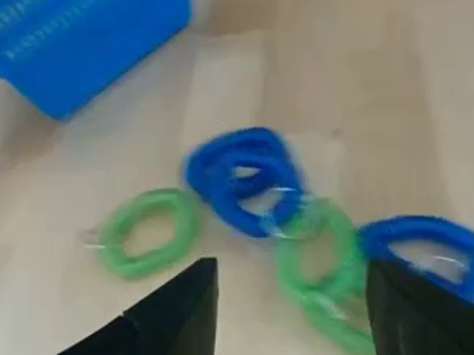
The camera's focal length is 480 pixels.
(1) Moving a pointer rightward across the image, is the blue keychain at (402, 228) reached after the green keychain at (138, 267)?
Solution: yes
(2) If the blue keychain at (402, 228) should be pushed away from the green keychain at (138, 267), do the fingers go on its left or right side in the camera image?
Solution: left
